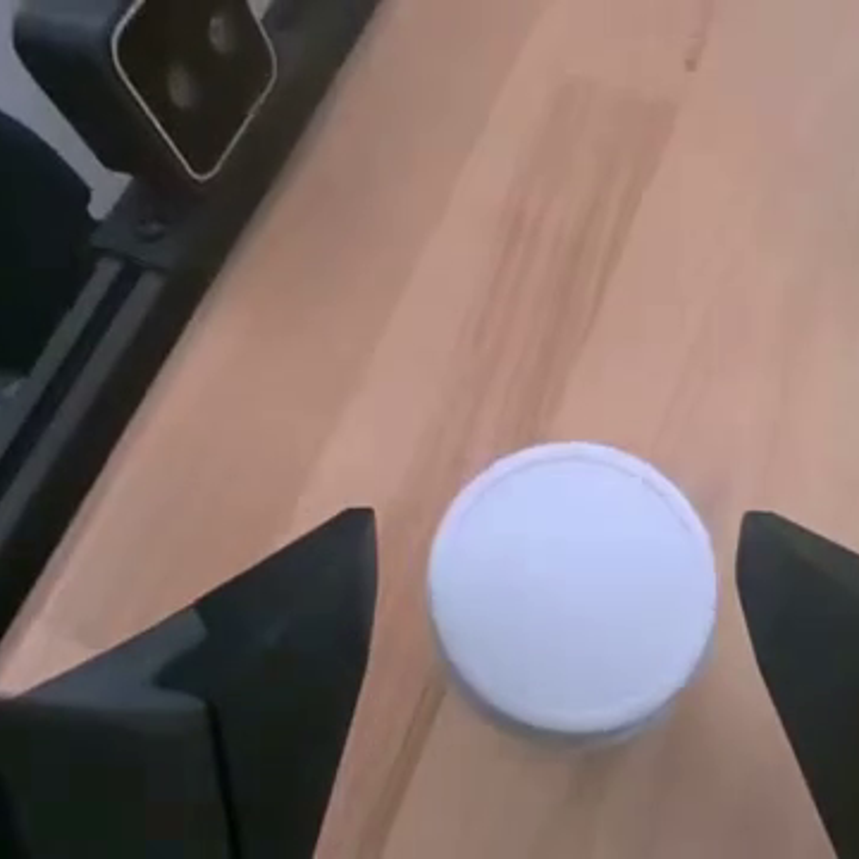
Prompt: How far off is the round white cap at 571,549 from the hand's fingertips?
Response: 1.6 cm

